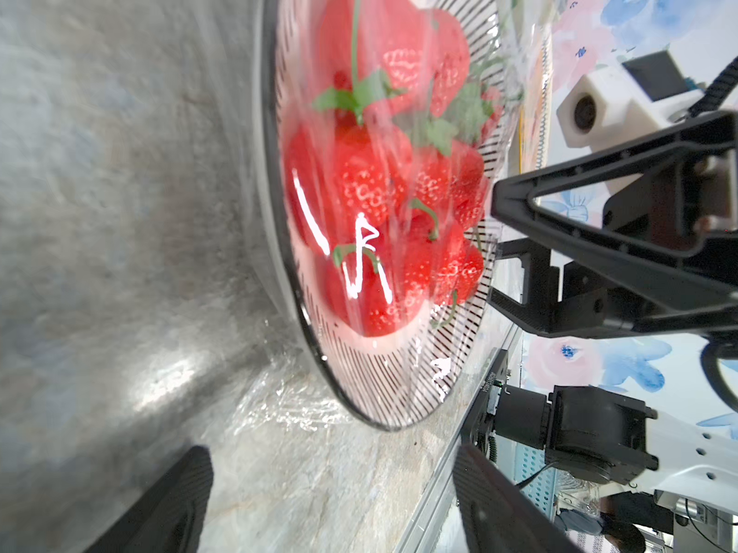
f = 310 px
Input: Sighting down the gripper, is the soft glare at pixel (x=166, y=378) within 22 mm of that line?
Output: No
